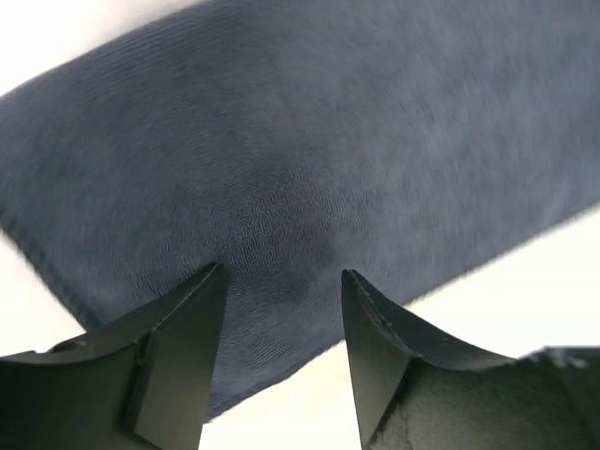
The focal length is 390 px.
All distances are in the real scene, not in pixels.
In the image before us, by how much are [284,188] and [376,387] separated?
8.0 centimetres

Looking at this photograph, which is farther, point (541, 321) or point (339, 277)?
point (541, 321)

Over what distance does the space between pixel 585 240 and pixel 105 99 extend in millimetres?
250

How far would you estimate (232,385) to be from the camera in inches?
6.84

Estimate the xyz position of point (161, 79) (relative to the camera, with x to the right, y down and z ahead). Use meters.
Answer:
(-0.042, -0.044, 0.118)

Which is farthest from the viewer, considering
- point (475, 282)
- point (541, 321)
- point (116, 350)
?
point (541, 321)

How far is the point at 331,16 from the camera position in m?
0.129

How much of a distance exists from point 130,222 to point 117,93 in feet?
0.135

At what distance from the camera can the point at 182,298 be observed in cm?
10.7

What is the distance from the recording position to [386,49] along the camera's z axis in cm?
14.0

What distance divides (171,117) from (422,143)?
98mm

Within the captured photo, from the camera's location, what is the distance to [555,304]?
237 millimetres

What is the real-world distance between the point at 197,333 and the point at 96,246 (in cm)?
4.9

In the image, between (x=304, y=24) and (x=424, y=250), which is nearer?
(x=304, y=24)

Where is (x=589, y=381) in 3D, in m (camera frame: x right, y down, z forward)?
(0.023, 0.013, 0.031)

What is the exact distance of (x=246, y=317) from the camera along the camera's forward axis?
16.2 centimetres

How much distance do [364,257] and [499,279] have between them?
9.0 cm

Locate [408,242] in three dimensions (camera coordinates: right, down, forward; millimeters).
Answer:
(49, 8, 176)

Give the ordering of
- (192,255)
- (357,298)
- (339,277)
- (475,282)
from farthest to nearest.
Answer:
(475,282) → (339,277) → (192,255) → (357,298)

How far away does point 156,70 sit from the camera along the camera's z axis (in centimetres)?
11.7

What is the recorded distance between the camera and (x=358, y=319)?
114mm

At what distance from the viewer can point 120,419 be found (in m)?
0.065
